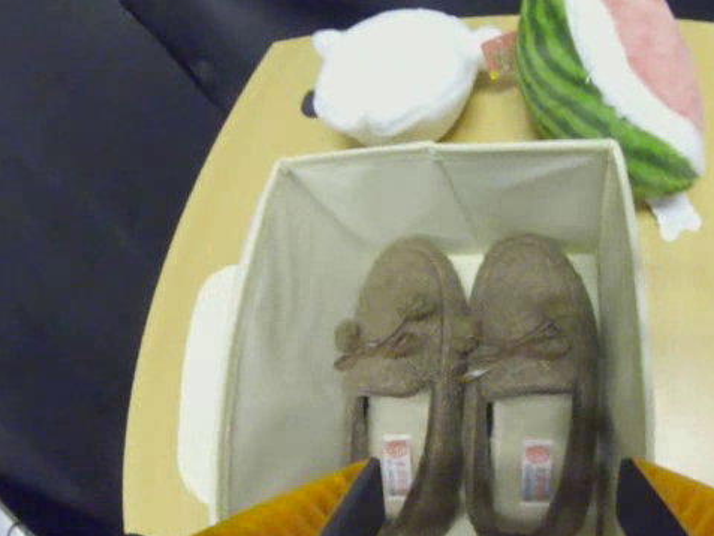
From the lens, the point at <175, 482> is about forty-two centimetres away.
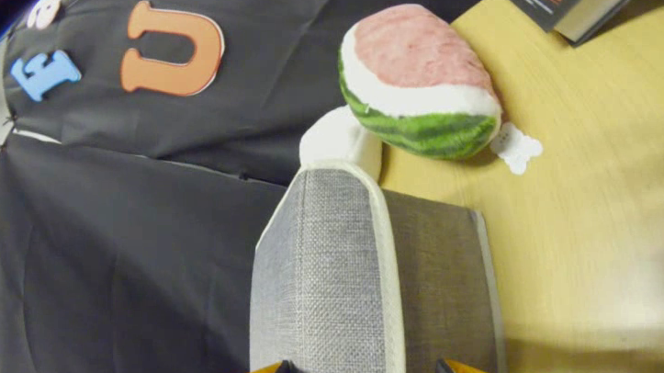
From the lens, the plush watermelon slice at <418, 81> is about twenty-four centimetres away.
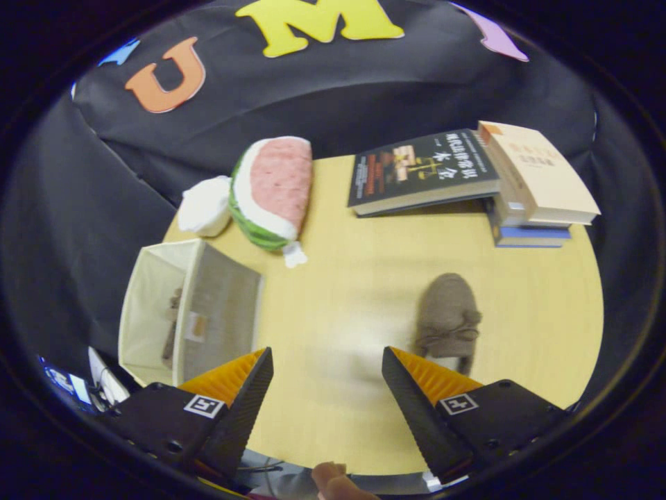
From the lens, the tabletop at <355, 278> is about thirty-six centimetres away.
